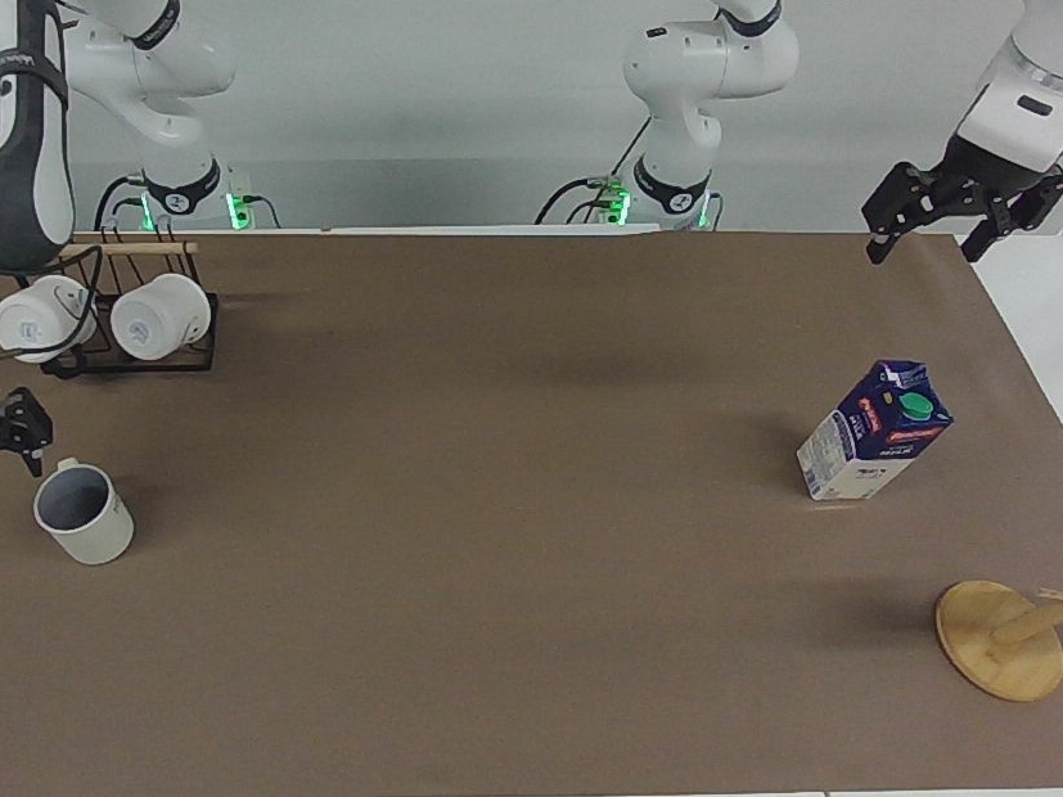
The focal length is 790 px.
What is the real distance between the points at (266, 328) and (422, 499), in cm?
35.5
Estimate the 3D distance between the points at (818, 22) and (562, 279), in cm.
96.4
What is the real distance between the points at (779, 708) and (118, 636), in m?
0.718
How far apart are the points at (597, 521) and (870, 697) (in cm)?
33.9
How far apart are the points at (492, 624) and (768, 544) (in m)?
0.347
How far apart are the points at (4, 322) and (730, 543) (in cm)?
91.1
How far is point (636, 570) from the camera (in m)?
0.927
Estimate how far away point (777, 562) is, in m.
0.933
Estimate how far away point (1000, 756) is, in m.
0.817
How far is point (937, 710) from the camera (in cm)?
84.1
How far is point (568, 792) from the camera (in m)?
0.788
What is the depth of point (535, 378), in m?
1.086
